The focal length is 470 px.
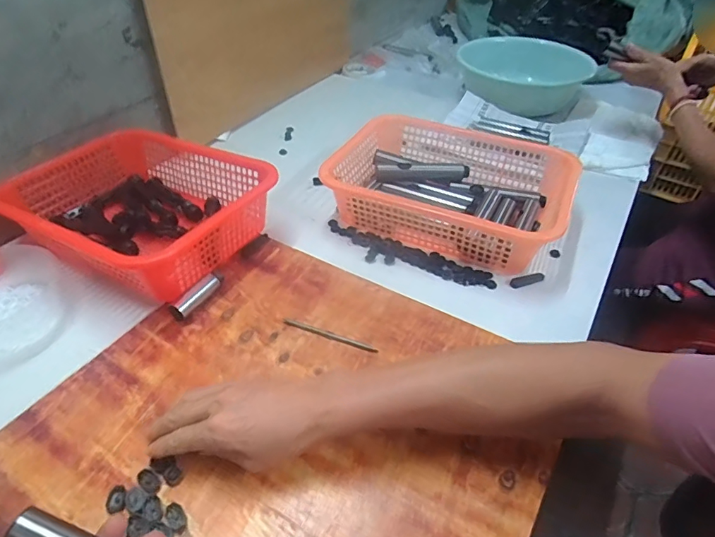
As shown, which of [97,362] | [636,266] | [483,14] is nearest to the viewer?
[97,362]

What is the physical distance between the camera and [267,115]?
961 millimetres

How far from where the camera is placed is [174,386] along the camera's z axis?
0.486 meters

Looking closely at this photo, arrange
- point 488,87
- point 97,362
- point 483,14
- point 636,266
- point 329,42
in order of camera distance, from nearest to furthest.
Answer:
point 97,362
point 636,266
point 488,87
point 329,42
point 483,14

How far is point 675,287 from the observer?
0.906m

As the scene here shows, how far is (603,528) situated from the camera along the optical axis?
102.1 centimetres

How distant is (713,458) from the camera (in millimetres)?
296

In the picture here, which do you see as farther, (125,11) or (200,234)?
(125,11)

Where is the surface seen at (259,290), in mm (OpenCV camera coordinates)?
(-124, 27, 592)

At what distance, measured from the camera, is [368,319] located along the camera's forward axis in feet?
1.824

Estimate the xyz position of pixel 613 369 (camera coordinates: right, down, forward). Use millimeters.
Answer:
(198, 78, 366)

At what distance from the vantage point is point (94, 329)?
1.847ft

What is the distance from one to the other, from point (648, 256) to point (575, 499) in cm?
55.9

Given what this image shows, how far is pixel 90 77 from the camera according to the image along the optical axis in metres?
0.701

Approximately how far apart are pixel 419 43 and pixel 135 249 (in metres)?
1.016

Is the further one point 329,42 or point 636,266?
point 329,42

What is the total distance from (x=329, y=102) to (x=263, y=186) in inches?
20.36

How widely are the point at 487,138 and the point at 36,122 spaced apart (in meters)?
0.663

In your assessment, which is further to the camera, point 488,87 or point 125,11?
point 488,87

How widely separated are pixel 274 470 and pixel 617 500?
36.70 inches

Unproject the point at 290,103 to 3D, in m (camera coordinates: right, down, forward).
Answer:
(-0.145, -0.356, 1.014)

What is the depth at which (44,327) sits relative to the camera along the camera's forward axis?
0.559 metres

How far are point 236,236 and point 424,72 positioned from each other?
31.40 inches
